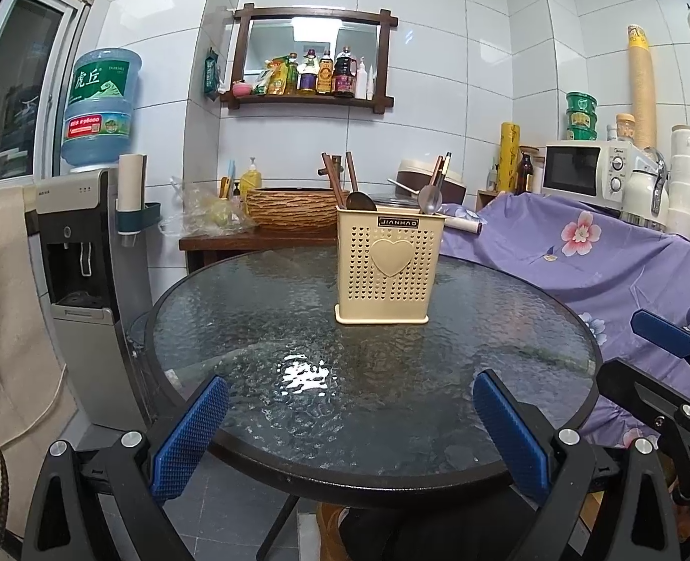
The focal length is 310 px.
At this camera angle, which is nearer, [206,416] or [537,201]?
[206,416]

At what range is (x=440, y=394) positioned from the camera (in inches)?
11.20

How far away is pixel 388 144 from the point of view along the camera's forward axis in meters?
1.327

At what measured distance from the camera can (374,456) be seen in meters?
0.210

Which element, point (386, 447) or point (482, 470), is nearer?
point (482, 470)

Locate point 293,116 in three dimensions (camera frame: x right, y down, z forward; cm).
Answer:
(-23.7, -74.2, 123.5)

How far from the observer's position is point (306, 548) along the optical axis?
57.6 centimetres

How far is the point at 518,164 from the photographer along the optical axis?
1139mm

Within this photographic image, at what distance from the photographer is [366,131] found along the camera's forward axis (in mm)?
1297

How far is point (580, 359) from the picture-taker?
331 mm

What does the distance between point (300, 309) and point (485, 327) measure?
11.29 inches

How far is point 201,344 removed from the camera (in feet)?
1.137

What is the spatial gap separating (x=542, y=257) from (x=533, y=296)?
0.377 metres

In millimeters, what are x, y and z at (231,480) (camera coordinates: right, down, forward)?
(-375, 647, 793)

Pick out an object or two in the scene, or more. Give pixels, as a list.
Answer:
- round glass bench (253, 330)

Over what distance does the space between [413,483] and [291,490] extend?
9.0 cm

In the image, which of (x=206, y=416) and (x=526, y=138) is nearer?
(x=206, y=416)

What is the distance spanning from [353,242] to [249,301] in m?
0.209
